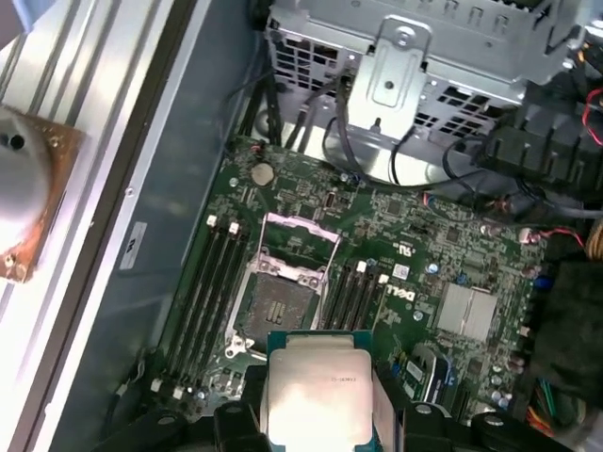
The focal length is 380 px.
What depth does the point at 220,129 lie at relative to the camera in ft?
1.02

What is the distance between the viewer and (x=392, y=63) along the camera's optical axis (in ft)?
0.87

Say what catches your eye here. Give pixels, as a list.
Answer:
- cpu cover (302,221)

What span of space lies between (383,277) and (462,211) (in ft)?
0.33

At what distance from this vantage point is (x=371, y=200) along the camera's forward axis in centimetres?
34.1

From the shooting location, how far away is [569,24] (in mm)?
214

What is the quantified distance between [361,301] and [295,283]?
0.06 m

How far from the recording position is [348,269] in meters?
0.33

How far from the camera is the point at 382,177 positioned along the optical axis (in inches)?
13.98

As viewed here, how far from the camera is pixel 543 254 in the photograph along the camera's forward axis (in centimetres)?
33.6

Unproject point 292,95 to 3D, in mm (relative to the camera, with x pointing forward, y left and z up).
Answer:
(367, 7, 132)

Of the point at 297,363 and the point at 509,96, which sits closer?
the point at 297,363

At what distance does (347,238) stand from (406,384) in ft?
0.42

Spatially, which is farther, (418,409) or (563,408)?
(563,408)

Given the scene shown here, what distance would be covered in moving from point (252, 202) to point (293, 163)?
52mm

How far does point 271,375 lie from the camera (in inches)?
5.97

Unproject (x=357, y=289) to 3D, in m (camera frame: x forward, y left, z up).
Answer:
(0.329, -0.051, -0.052)

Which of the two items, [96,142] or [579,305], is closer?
[579,305]
